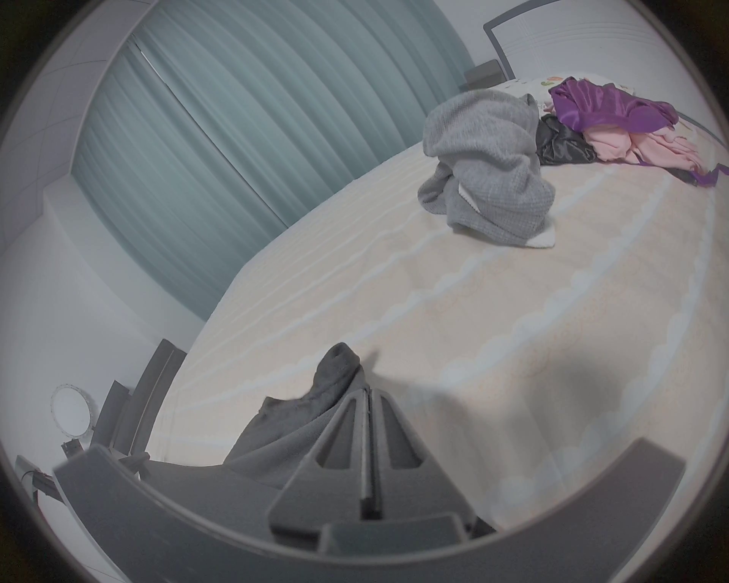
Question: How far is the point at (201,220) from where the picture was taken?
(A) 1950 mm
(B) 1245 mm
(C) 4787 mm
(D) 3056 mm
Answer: B

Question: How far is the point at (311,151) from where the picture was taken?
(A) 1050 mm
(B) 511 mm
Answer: A

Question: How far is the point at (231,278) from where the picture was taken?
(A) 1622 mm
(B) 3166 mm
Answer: A

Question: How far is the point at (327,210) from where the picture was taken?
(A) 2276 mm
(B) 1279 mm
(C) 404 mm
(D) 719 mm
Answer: D

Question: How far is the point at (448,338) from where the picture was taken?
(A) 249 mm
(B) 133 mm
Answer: B

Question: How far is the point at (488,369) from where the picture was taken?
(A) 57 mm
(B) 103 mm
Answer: B

